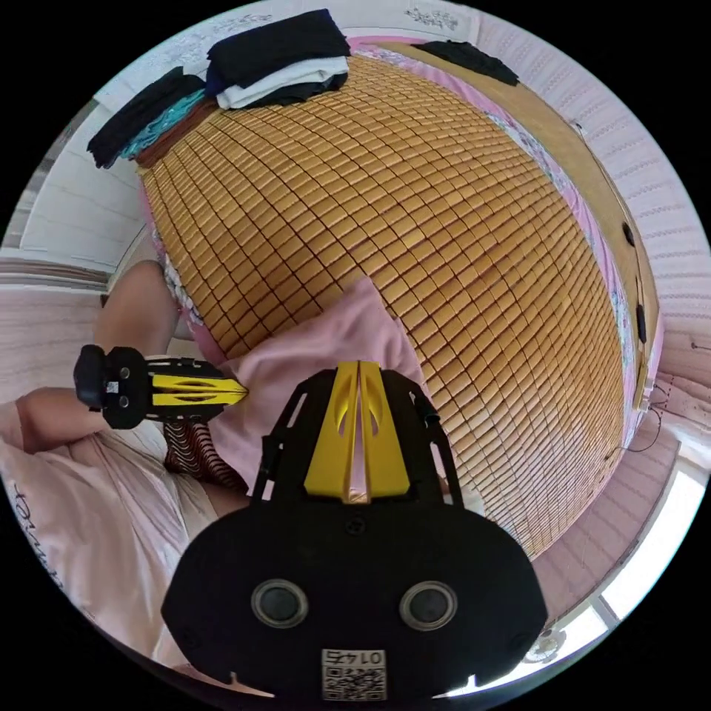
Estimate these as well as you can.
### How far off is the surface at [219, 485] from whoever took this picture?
36.8 cm.

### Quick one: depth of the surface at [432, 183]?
28.3 cm.

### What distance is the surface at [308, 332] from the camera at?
28.2 cm.

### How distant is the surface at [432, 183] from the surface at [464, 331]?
28.4 cm.

